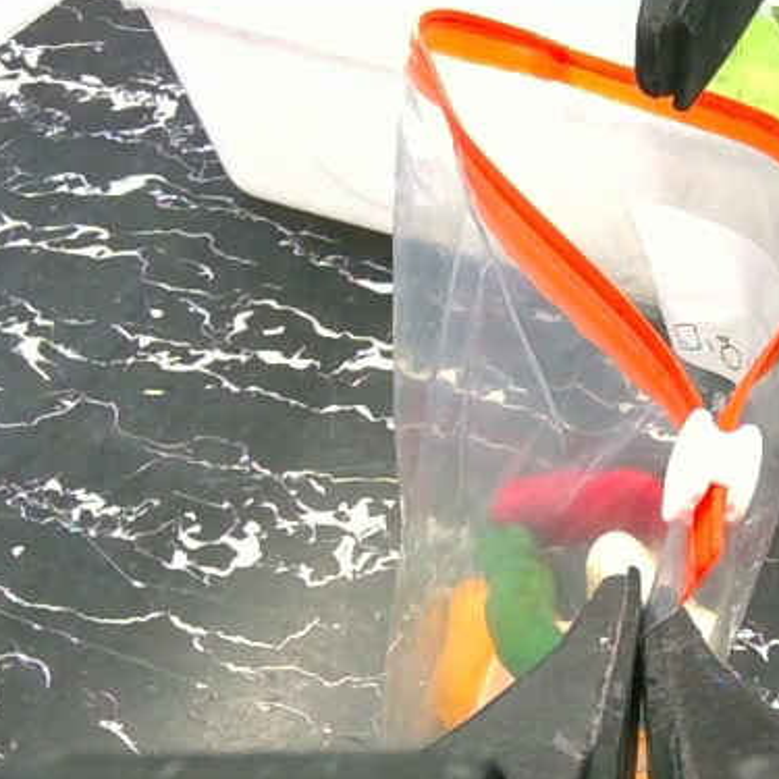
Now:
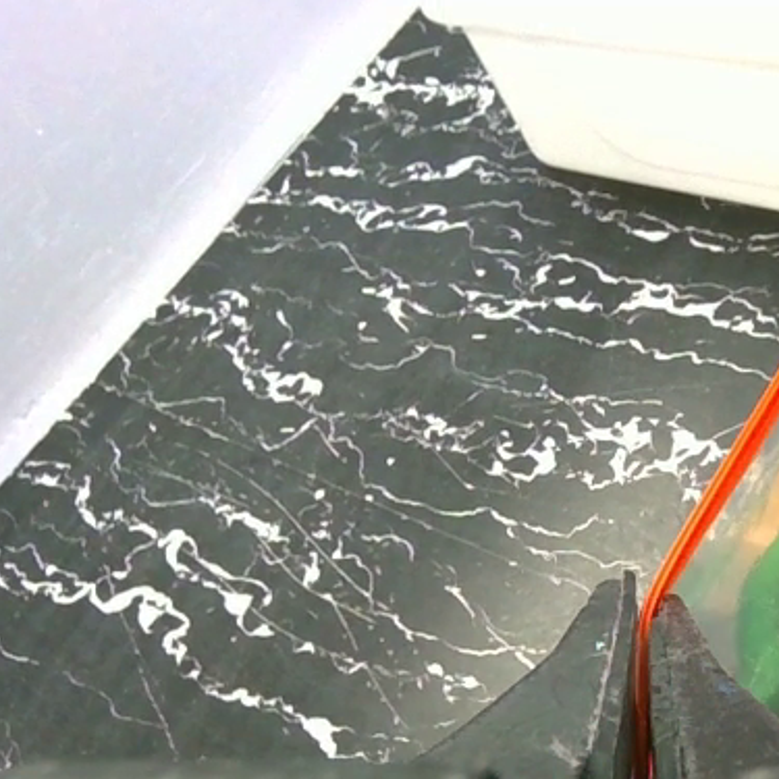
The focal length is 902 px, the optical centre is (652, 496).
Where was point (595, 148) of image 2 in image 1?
[312, 180]
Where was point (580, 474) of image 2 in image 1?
[295, 568]
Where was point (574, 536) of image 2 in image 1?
[287, 647]
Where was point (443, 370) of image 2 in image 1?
[101, 432]
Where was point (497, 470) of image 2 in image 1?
[179, 562]
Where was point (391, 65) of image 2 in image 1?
[32, 52]
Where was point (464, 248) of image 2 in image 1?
[133, 281]
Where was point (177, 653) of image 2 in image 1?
out of view
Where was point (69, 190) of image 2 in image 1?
out of view
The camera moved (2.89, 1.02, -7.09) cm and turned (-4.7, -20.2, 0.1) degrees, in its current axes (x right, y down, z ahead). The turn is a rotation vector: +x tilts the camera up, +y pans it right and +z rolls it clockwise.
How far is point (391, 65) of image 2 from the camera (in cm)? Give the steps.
Same point in image 1: (32, 52)
Lens distortion: too large to triangulate
Depth by eye ≈ 78.0 cm
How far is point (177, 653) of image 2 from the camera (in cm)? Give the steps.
Same point in image 1: out of view, so can't triangulate
Depth by eye ≈ 51.5 cm
